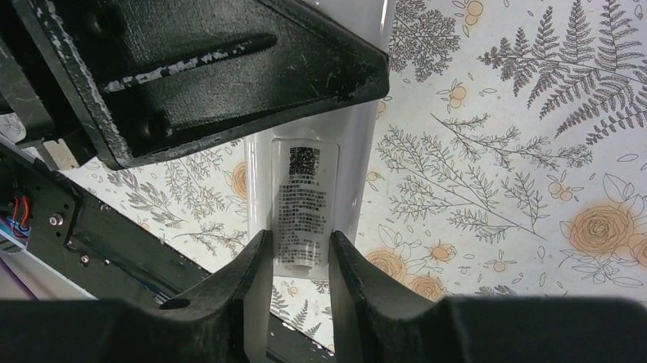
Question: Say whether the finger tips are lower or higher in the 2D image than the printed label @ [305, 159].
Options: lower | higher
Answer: lower

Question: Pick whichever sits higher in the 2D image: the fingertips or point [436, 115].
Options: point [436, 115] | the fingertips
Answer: point [436, 115]

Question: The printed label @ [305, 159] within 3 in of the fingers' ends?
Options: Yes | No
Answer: Yes

